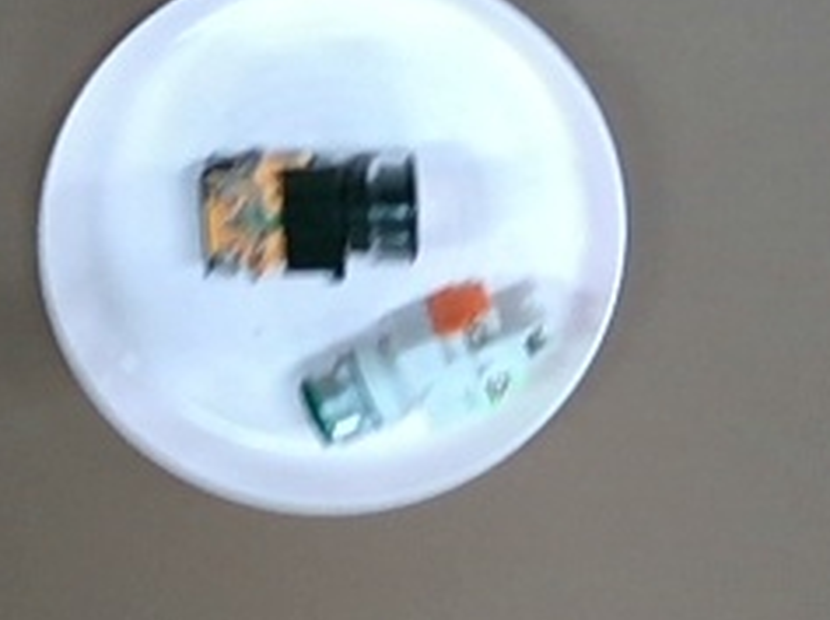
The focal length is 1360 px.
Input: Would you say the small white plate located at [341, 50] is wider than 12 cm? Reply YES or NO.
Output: YES
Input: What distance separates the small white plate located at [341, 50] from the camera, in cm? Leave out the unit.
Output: 42
